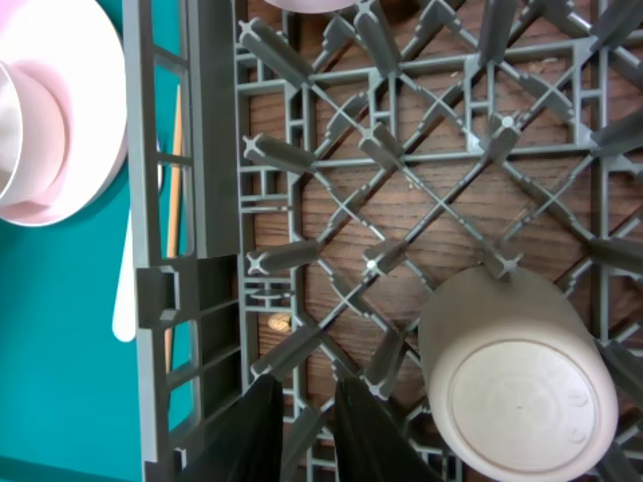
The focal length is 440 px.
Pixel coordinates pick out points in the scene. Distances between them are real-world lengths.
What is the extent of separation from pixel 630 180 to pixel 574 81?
0.057 metres

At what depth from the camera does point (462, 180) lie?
0.792ft

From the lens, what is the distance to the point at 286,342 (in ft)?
0.755

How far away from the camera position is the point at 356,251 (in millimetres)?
271

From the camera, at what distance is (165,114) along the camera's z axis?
308 mm

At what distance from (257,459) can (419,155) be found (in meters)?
0.206

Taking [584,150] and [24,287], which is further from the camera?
[24,287]

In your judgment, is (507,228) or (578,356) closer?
(578,356)

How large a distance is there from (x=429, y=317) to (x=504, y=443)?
0.069 metres

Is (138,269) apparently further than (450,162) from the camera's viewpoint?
No

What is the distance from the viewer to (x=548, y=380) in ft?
0.449

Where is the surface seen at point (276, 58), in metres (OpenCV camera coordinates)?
(-0.023, -0.091, 0.215)

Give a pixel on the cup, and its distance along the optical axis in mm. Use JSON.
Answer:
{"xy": [512, 382], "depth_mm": 140}

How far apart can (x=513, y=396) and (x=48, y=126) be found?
1.105 ft

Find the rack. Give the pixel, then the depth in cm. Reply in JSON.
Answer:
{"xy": [486, 174], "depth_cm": 24.6}

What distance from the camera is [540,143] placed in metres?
0.234

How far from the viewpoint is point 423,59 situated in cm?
25.0

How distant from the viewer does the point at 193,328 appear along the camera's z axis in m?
0.240

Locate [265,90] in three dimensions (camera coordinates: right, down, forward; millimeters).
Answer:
(-36, -96, 276)
